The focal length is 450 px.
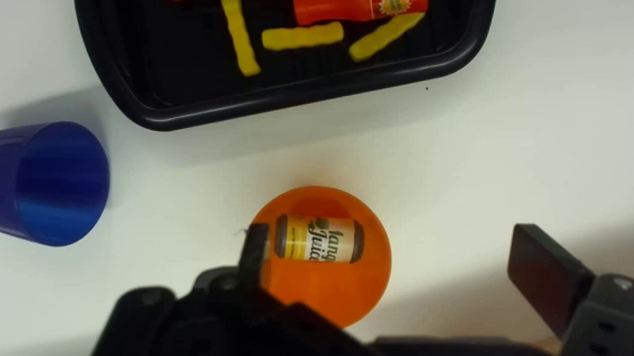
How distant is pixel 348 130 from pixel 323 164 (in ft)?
0.094

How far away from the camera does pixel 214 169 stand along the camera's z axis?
1.012 ft

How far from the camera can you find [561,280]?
0.131 meters

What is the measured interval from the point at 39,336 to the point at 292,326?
32.4cm

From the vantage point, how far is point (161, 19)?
0.296 meters

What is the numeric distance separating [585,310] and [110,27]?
11.46 inches

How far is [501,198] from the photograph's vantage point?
306mm

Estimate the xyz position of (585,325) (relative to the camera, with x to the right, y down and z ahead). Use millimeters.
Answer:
(55, 30, 93)

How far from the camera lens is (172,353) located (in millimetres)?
106

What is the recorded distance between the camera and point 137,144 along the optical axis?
308 mm

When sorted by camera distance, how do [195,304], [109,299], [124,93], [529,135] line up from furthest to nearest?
[109,299]
[529,135]
[124,93]
[195,304]

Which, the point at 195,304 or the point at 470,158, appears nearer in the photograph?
the point at 195,304

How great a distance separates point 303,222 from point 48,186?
185 millimetres

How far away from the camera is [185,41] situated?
29.7cm

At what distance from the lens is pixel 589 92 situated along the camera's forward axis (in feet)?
0.972

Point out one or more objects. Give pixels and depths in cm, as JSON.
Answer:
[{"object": "cup", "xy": [64, 184], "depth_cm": 30.7}, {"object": "juice label", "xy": [319, 240], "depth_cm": 24.8}]

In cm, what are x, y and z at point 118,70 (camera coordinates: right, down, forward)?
(-12.5, -6.8, 27.7)

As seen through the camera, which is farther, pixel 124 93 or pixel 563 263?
pixel 124 93
